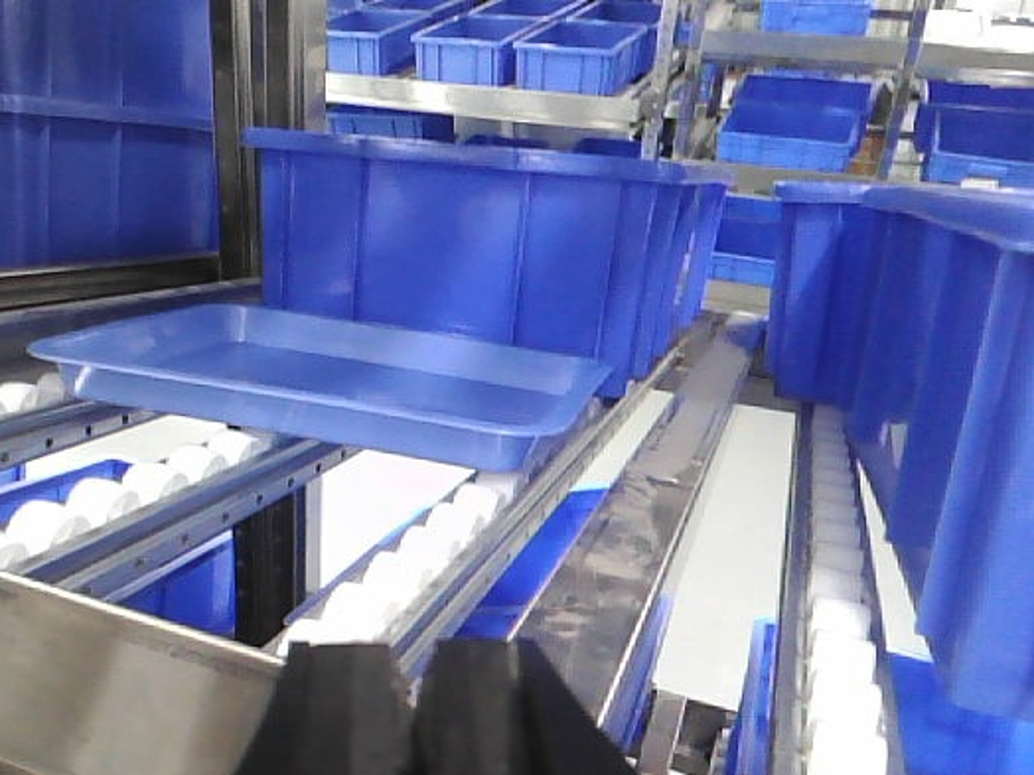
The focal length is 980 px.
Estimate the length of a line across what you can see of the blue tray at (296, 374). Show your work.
True size: about 32.4 cm
Edges: (59, 335), (576, 421)
Size in the image = sqrt((576 - 59)^2 + (421 - 335)^2) = 524 px
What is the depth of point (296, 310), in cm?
79.9
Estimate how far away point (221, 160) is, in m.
0.95
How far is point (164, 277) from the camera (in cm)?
97.5
